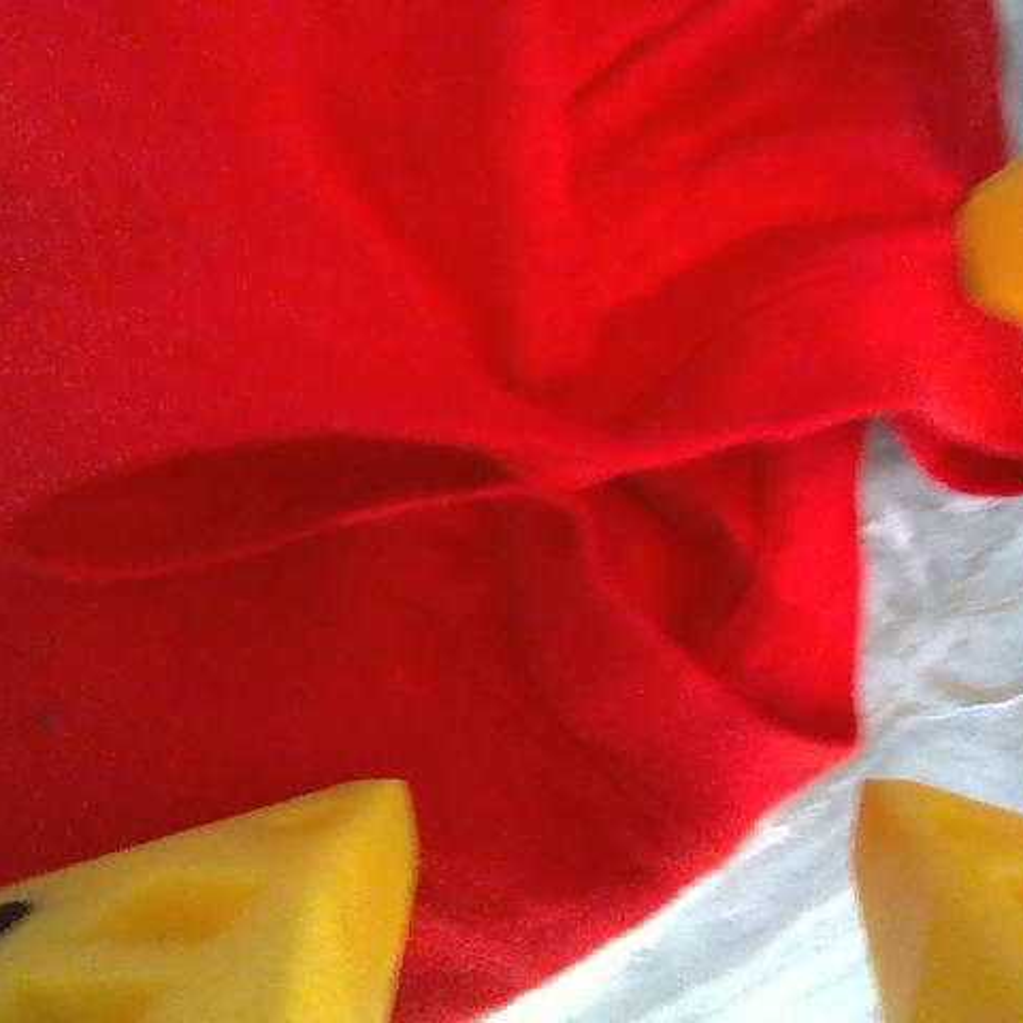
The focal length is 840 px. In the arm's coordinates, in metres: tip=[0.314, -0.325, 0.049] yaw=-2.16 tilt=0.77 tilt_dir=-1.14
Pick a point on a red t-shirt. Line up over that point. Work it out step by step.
Red t-shirt: at (412, 367)
Where the gripper would land: (567, 805)
Error right in the image ~ -0.025 m
Error up in the image ~ 0.053 m
Image right, in the arm's axes = (cos(yaw), sin(yaw)) = (cos(-2.16), sin(-2.16)) = (-0.556, -0.831)
Image up, in the arm's axes = (-sin(yaw), cos(yaw)) = (0.831, -0.556)
Move = error right * image right + error up * image up = -0.025 * (-0.556, -0.831) + 0.053 * (0.831, -0.556) = (0.058, -0.009) m
Goal = tip + move = (0.314, -0.325) + (0.058, -0.009) = (0.372, -0.334) m
Length of the move = sqrt(0.058**2 + (-0.009)**2) = 0.059 m
Lined up before the move (within 0.02 m)? 0.059 >= 0.02, so no
